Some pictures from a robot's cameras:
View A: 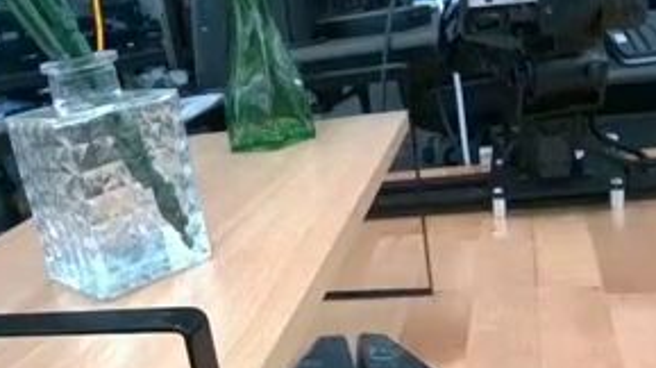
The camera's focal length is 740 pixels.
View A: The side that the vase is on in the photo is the left.
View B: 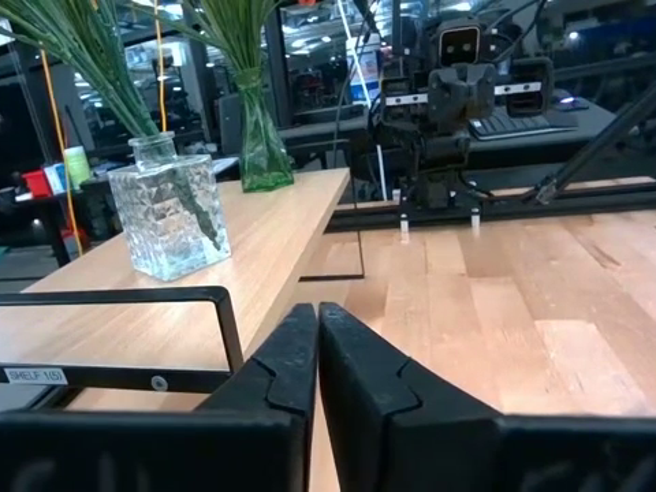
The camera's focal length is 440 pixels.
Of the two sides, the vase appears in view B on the left.
